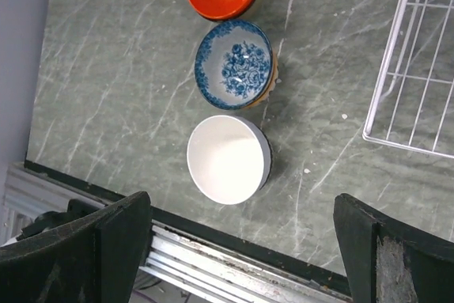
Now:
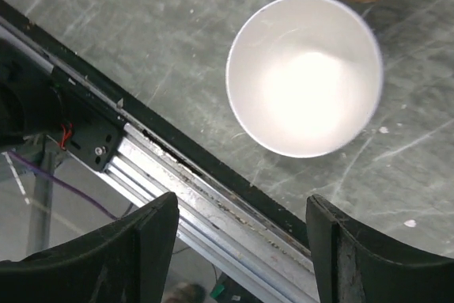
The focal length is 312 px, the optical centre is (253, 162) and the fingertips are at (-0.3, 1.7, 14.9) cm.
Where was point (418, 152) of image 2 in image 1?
[334, 176]
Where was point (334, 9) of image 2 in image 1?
[225, 118]
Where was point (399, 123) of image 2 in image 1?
[314, 163]
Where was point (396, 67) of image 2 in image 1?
[296, 131]
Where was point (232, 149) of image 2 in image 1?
[221, 218]
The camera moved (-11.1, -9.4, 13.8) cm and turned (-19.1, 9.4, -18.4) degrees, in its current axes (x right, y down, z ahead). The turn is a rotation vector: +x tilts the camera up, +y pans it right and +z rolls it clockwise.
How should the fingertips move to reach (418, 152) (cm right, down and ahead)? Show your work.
Match in image 1: (334, 176)
Lens distortion: small
Without the rotation = (334, 176) rotated by (19.1, -9.4, 18.4) degrees = (291, 89)
Shift in x = 291 - 418 = -127 px
Pixels from centre = 291 - 253 = 38 px
Depth = (focal length * move right - pixels from centre * move ahead) / shift = (312 * (-11.1) - 38 * 13.8) / (-127) = (-3463.2 - 524.4) / (-127) = -3987.6 / (-127) = 31.4 cm
Right of the camera = (x - centre x) * depth / focal length = (418 - 253) * 31.4 / 312 = 16.6 cm
Down from the camera = (y - centre y) * depth / focal length = (152 - 162) * 31.4 / 312 = -1.0 cm
From the fingertips = (right, down, depth) - fingertips = (16.6, -1.0, 31.4) - (-0.3, 1.7, 14.9) = (16.9, -2.7, 16.5) cm
Is that point where the fingertips would close? no
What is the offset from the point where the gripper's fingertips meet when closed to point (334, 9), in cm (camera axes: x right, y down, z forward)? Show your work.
Match in image 1: (225, 118)
Lens distortion: small
Without the rotation = (225, 118) rotated by (19.1, -9.4, 18.4) degrees = (202, -16)
Shift in x = 202 - 334 = -132 px
Pixels from centre = 202 - 253 = -51 px
Depth = (focal length * move right - pixels from centre * move ahead) / shift = (312 * (-11.1) - (-51) * 13.8) / (-132) = (-3463.2 - (-703.8)) / (-132) = -2759.4 / (-132) = 20.9 cm
Right of the camera = (x - centre x) * depth / focal length = (334 - 253) * 20.9 / 312 = 5.4 cm
Down from the camera = (y - centre y) * depth / focal length = (9 - 162) * 20.9 / 312 = -10.2 cm
From the fingertips = (right, down, depth) - fingertips = (5.4, -10.2, 20.9) - (-0.3, 1.7, 14.9) = (5.7, -11.9, 6.0) cm
Is that point where the fingertips would close? no
